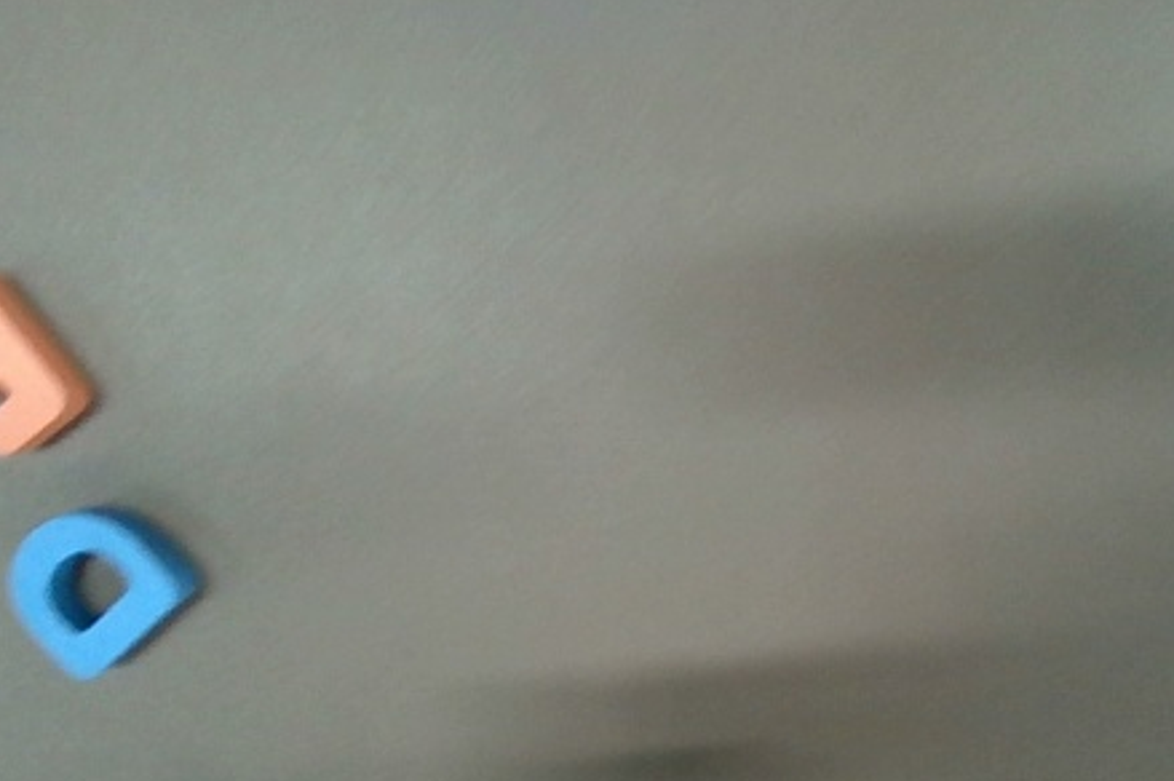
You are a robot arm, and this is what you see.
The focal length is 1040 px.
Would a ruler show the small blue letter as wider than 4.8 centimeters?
no

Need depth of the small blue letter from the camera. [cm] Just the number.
20.5

